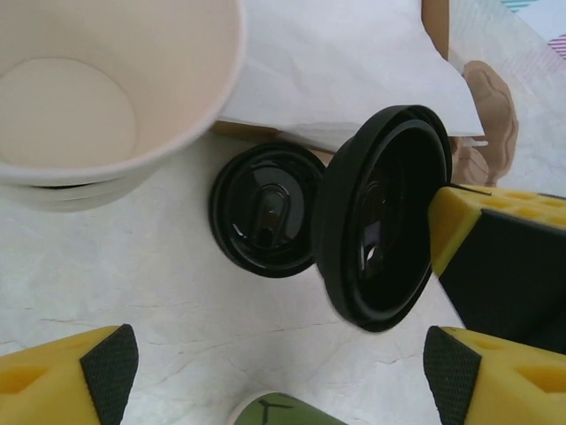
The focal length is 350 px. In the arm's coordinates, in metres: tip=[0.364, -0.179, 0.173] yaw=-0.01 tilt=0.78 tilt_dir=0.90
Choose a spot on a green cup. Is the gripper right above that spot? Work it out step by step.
Green cup: at (266, 407)
Where the gripper would land: (156, 296)
Error right in the image: about 0.066 m
Error up in the image: about -0.071 m
Image right, in the arm's axes = (cos(yaw), sin(yaw)) = (cos(-0.01), sin(-0.01)) = (1.000, -0.010)
Image up, in the arm's axes = (-sin(yaw), cos(yaw)) = (0.010, 1.000)
Move = error right * image right + error up * image up = 0.066 * (1.000, -0.010) + (-0.071) * (0.010, 1.000) = (0.065, -0.072) m
Goal = tip + move = (0.364, -0.179) + (0.065, -0.072) = (0.429, -0.251) m
Length of the move = sqrt(0.065^2 + (-0.072)^2) = 0.097 m
Lined up (within 0.02 m)? 0.097 >= 0.02, so no
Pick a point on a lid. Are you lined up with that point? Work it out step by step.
Lid: at (358, 220)
Where the gripper would land: (156, 296)
Error right in the image: about 0.031 m
Error up in the image: about 0.035 m
Image right, in the arm's axes = (cos(yaw), sin(yaw)) = (cos(-0.01), sin(-0.01)) = (1.000, -0.010)
Image up, in the arm's axes = (-sin(yaw), cos(yaw)) = (0.010, 1.000)
Move = error right * image right + error up * image up = 0.031 * (1.000, -0.010) + 0.035 * (0.010, 1.000) = (0.031, 0.035) m
Goal = tip + move = (0.364, -0.179) + (0.031, 0.035) = (0.395, -0.144) m
Length of the move = sqrt(0.031^2 + 0.035^2) = 0.047 m
Lined up (within 0.02 m)? 0.047 >= 0.02, so no
